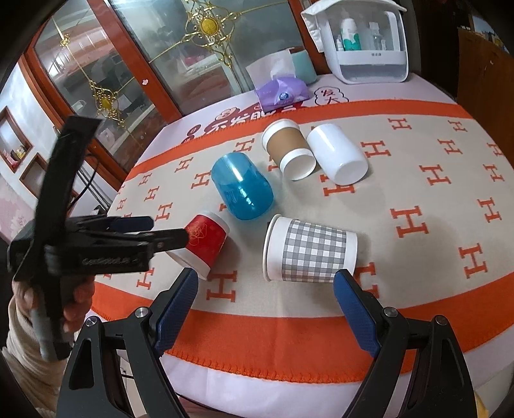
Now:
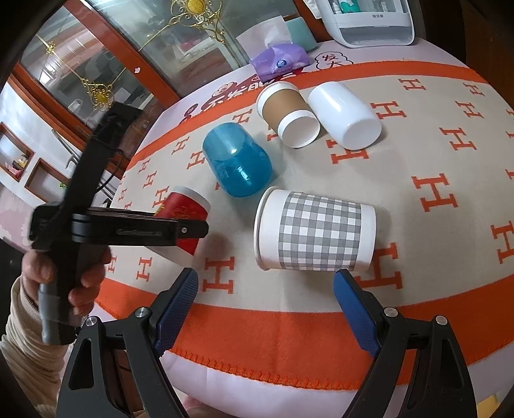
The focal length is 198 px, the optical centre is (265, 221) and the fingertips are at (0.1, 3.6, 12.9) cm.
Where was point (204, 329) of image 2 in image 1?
[206, 334]
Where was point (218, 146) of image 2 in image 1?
[226, 173]
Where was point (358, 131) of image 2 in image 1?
[348, 170]
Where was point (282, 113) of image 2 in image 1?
[285, 149]
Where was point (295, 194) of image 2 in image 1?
[296, 221]
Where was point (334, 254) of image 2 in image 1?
[325, 269]
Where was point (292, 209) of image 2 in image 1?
[294, 233]
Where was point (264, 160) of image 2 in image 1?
[267, 189]
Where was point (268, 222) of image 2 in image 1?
[275, 242]
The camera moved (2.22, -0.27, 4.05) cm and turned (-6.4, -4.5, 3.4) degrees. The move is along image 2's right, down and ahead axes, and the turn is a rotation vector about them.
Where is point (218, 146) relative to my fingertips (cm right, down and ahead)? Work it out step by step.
Same point in image 1: (226, 173)
Lens distortion: too large to triangulate
Estimated depth ≈ 24.3 cm
Right of the camera ≈ -6.2 cm
Down from the camera ≈ -9.9 cm
Offset = (right, down, depth) − fingertips = (-6.2, -9.9, 24.3) − (0.1, 3.6, 12.9) = (-6.3, -13.5, 11.4) cm
Would the fingertips close on that exact spot? no
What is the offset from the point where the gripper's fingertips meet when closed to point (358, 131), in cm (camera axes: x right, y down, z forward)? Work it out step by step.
Same point in image 1: (348, 170)
Lens distortion: too large to triangulate
Estimated depth ≈ 18.6 cm
Right of the camera ≈ 10.4 cm
Down from the camera ≈ -10.0 cm
Offset = (right, down, depth) − fingertips = (10.4, -10.0, 18.6) − (0.1, 3.6, 12.9) = (10.3, -13.6, 5.7) cm
Would the fingertips close on that exact spot? no
